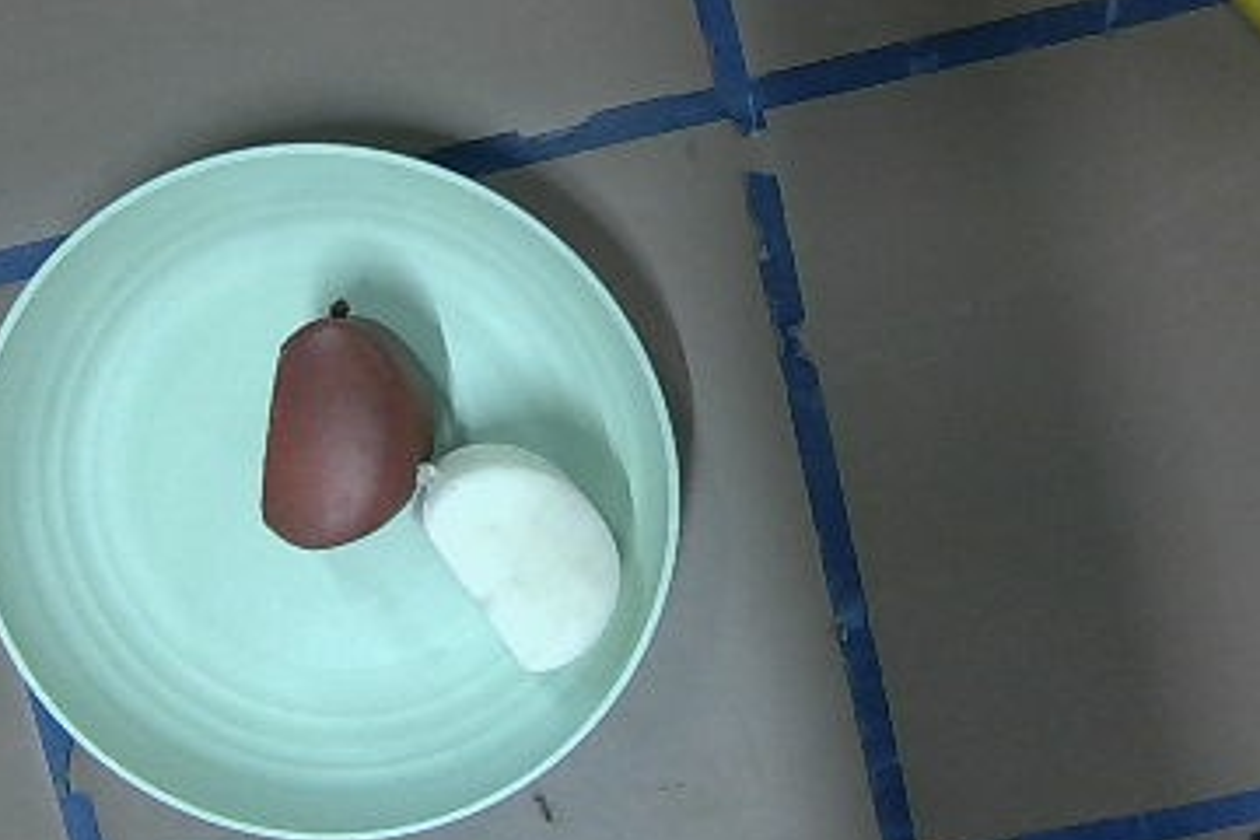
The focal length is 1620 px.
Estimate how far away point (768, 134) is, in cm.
46.1
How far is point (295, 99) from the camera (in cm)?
46.3
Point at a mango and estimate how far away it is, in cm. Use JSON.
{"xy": [344, 432], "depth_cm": 43.2}
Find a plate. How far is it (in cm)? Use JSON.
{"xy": [152, 547], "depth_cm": 47.9}
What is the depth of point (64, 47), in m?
0.462
